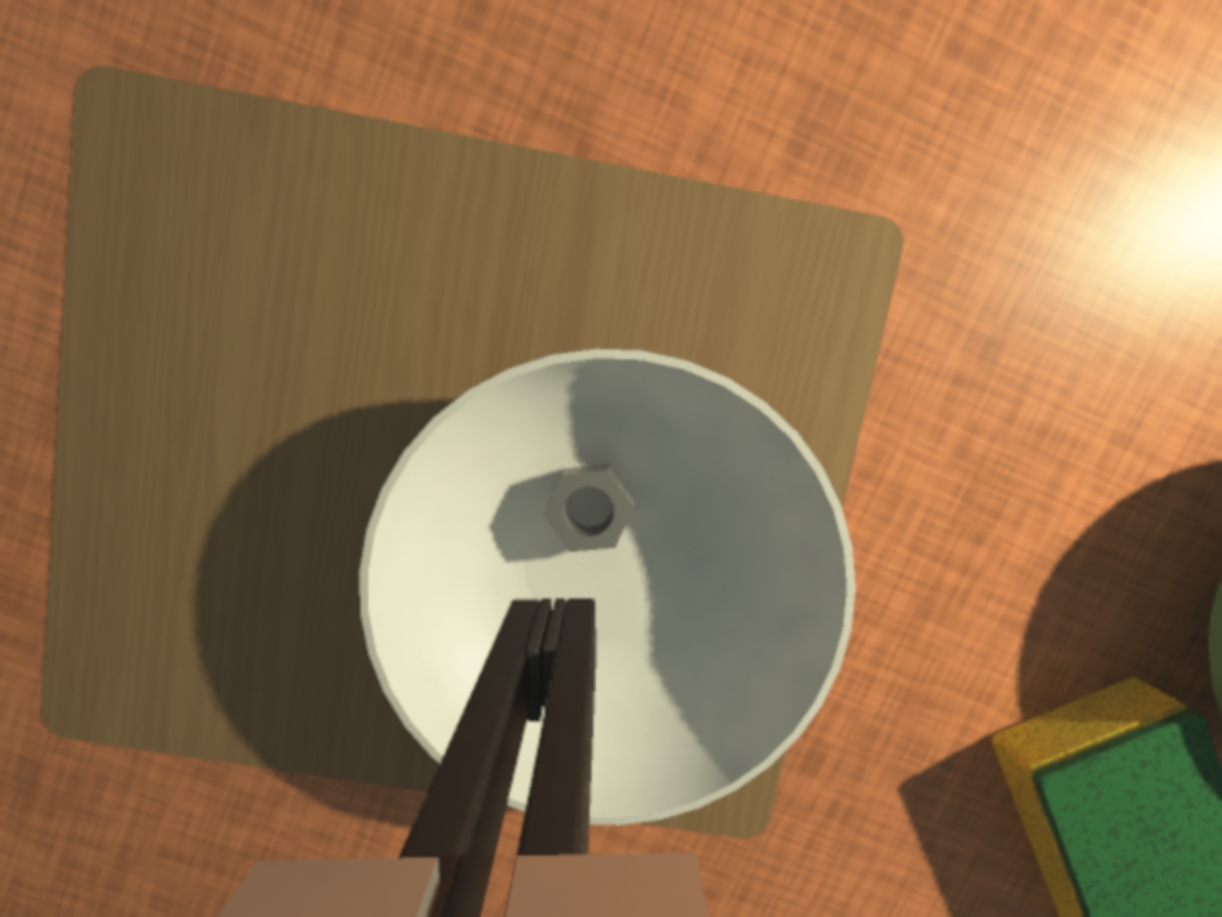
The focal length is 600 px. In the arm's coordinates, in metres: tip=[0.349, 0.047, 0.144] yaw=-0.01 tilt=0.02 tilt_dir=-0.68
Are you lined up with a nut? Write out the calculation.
Nut: at (598, 532)
Going straight down, the gripper lands at: (576, 504)
Error right in the picture ≈ 0.009 m
Error up in the picture ≈ -0.009 m
Picture right, in the arm's axes = (cos(yaw), sin(yaw)) = (cos(-0.01), sin(-0.01)) = (1.000, -0.010)
Picture up, in the arm's axes = (-sin(yaw), cos(yaw)) = (0.010, 1.000)
Move = error right × picture right + error up × picture up = 0.009 × (1.000, -0.010) + (-0.009) × (0.010, 1.000) = (0.009, -0.009) m
New position = tip + move = (0.349, 0.047) + (0.009, -0.009) = (0.358, 0.038) m
Distance to move = √(0.009² + (-0.009)²) = 0.013 m
Lined up (within 0.02 m)? 0.013 < 0.02, so yes
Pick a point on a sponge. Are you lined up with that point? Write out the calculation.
Sponge: at (1121, 803)
Going straight down, the gripper lands at: (576, 504)
Error right in the picture ≈ 0.225 m
Error up in the picture ≈ -0.127 m
Picture right, in the arm's axes = (cos(yaw), sin(yaw)) = (cos(-0.01), sin(-0.01)) = (1.000, -0.010)
Picture up, in the arm's axes = (-sin(yaw), cos(yaw)) = (0.010, 1.000)
Move = error right × picture right + error up × picture up = 0.225 × (1.000, -0.010) + (-0.127) × (0.010, 1.000) = (0.224, -0.129) m
New position = tip + move = (0.349, 0.047) + (0.224, -0.129) = (0.573, -0.082) m
Distance to move = √(0.224² + (-0.129)²) = 0.258 m
Lined up (within 0.02 m)? 0.258 ≥ 0.02, so no
